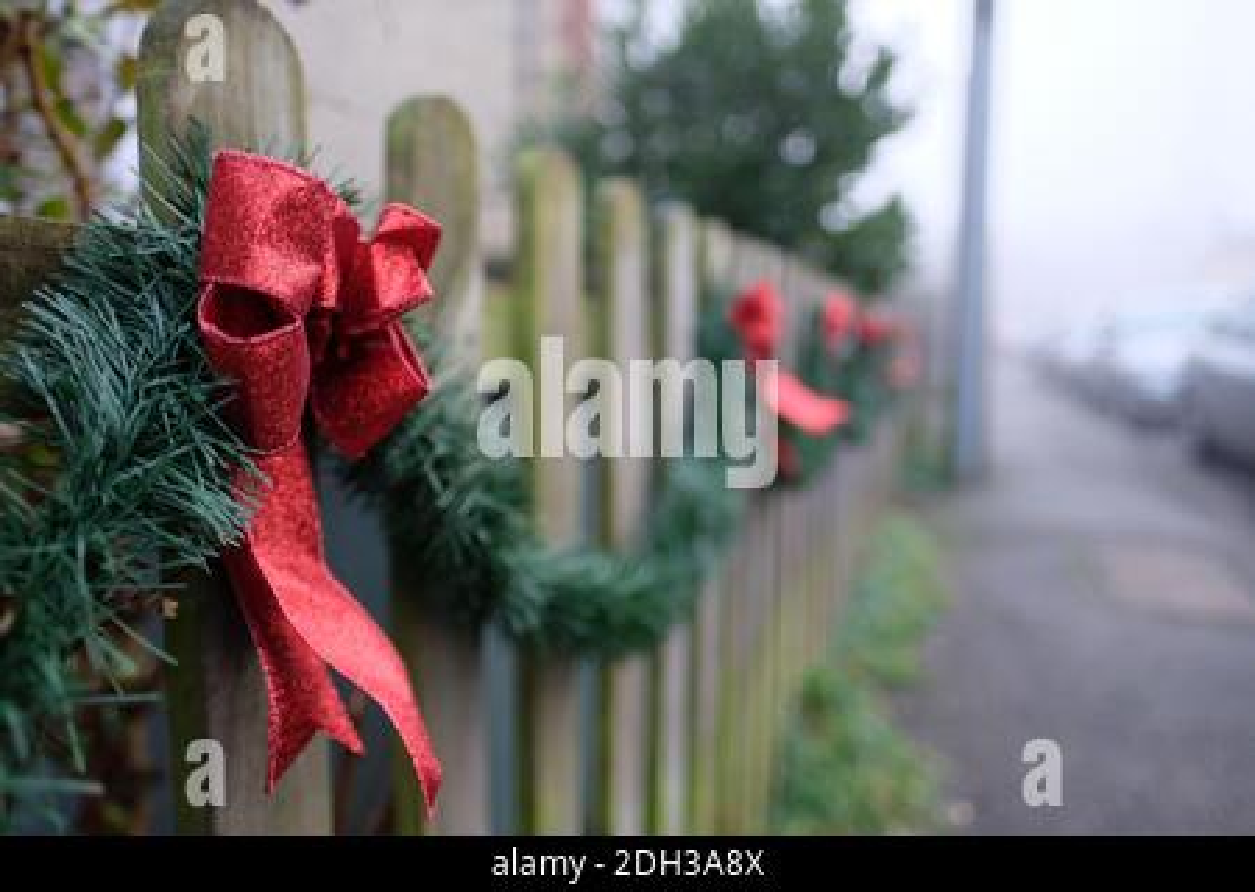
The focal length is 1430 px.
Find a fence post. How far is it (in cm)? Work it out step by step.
Position in the image: (453, 316)
Edges: (436, 98), (447, 829)
Apparent span = sqrt((447 - 436)^2 + (829 - 98)^2) = 731 px
Physical span ≈ 40.1 cm
Depth = focal length * physical span / apparent span = 1430 * 40.1 / 731 = 78.4 cm
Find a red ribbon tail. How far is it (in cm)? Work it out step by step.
Position in the image: (327, 614)
Edges: (263, 461), (430, 809)
Apparent span = sqrt((430 - 263)^2 + (809 - 461)^2) = 386 px
Physical span ≈ 16.1 cm
Depth = focal length * physical span / apparent span = 1430 * 16.1 / 386 = 59.6 cm
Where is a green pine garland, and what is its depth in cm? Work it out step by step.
Position in the image: (506, 544)
Edges: (350, 480), (704, 575)
Apparent span = sqrt((704 - 350)^2 + (575 - 480)^2) = 367 px
Physical span ≈ 19.6 cm
Depth = focal length * physical span / apparent span = 1430 * 19.6 / 367 = 76.4 cm
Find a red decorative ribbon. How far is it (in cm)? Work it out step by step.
Position in the image: (355, 397)
Edges: (294, 168), (333, 737)
Apparent span = sqrt((333 - 294)^2 + (737 - 168)^2) = 570 px
Physical span ≈ 23.4 cm
Depth = focal length * physical span / apparent span = 1430 * 23.4 / 570 = 58.7 cm
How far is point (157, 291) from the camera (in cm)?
55.9
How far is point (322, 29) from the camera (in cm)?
71.5
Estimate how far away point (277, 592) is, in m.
0.577
